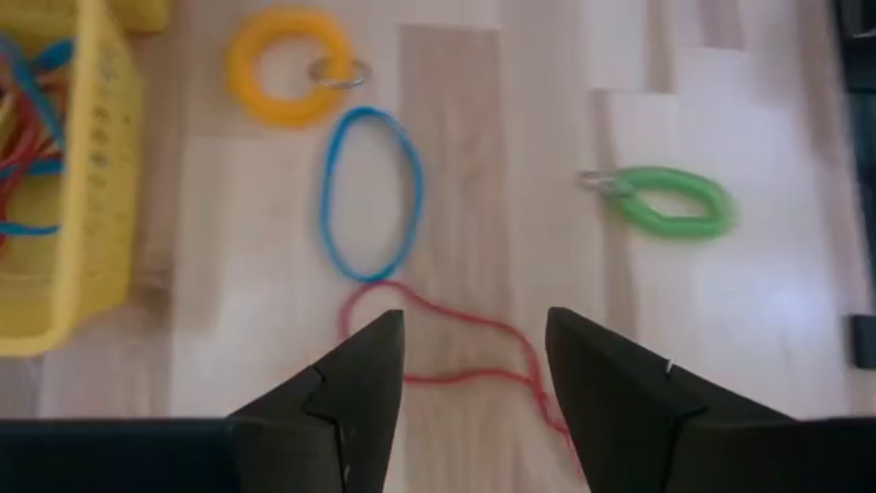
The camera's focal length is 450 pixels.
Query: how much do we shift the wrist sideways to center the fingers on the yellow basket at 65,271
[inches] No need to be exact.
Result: Left 4in.
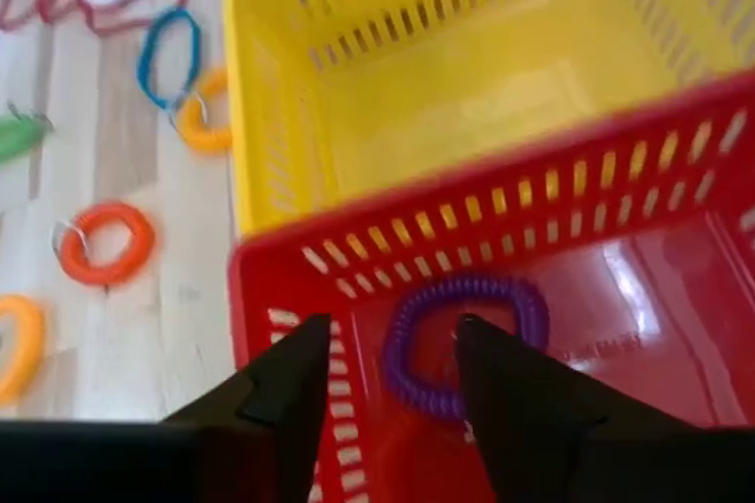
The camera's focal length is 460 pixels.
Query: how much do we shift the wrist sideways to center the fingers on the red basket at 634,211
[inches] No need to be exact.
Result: Right 3in.
